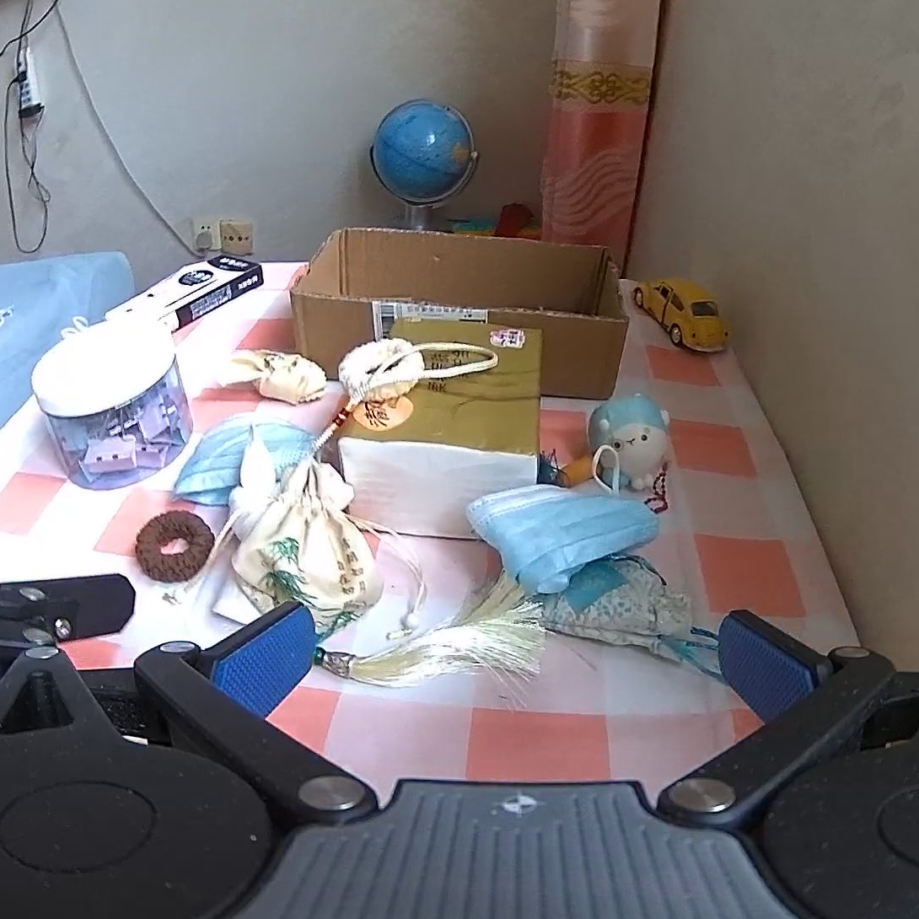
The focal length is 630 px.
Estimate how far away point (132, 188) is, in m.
1.25
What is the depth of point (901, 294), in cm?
28.0
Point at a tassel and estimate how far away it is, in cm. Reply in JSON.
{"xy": [496, 635], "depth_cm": 27.3}
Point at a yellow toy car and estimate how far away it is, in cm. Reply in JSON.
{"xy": [683, 308], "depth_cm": 50.9}
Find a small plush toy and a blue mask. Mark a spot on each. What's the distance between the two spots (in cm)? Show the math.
Small plush toy: pixel (626, 430), depth ≈ 34.7 cm
Blue mask: pixel (547, 533), depth ≈ 26.8 cm
Offset across the image ≈ 6.8 cm
Depth offset = 34.7 - 26.8 = 7.9 cm
Straight-line distance = √(offset across the image² + depth offset²) = √(6.8² + 7.9²) = 10.4 cm
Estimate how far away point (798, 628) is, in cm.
28.7
